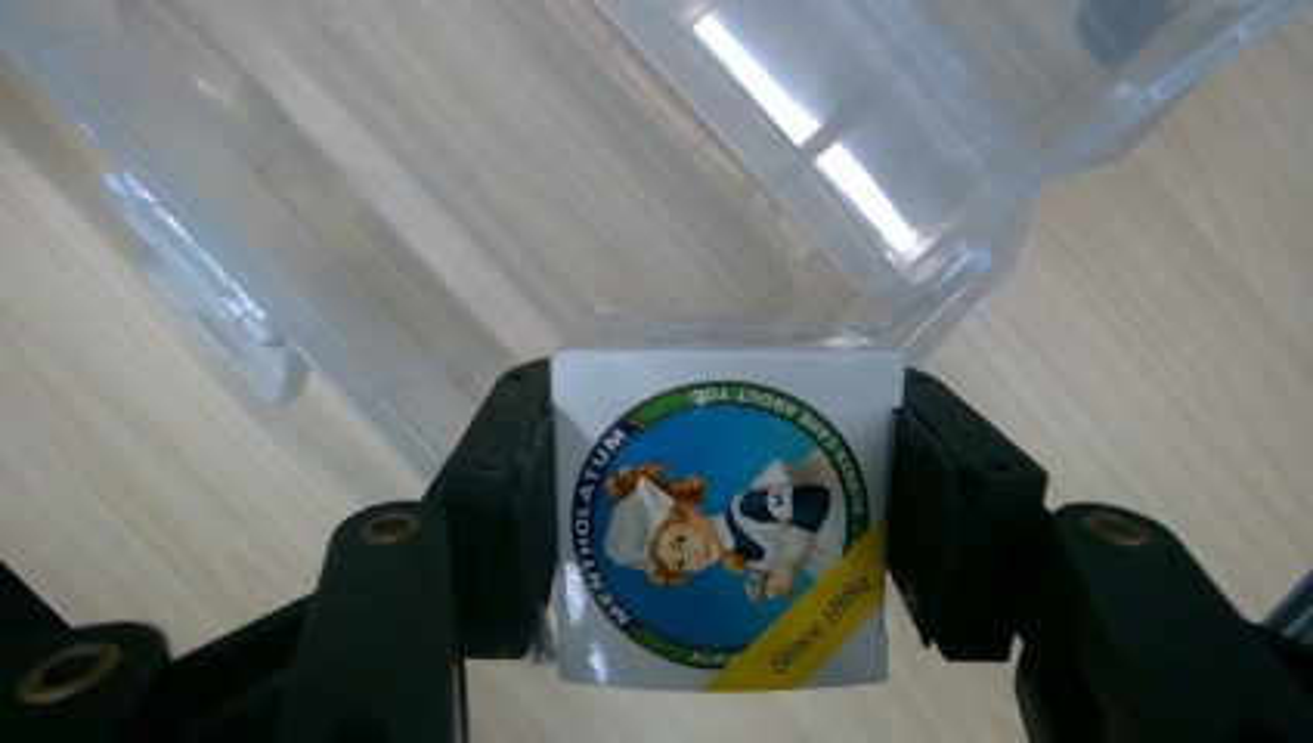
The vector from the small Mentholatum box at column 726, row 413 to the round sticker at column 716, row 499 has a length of 1.1 cm.
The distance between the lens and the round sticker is 8.2 cm.
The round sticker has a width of 3.6 cm.
